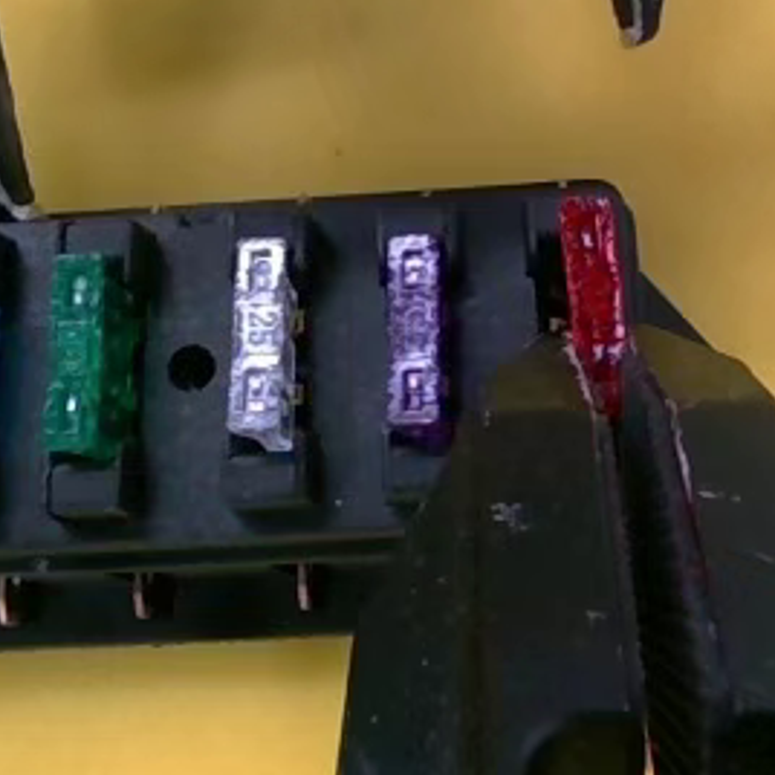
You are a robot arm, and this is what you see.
### Which horizontal direction in the frame leads the purple fuse near (417, 255) to the tiny red blade fuse near (591, 235)?
right

### In the camera's frame, what displacement brings the tiny red blade fuse near (591, 235) to where the green fuse near (88, 417) is? Give left/right, up/down and forward/back. [cm] Use signs: + is left and up and forward.
(4.7, -1.7, -0.3)

### Against the green fuse near (88, 417), is the purple fuse near (417, 255) down or up in the picture?
up

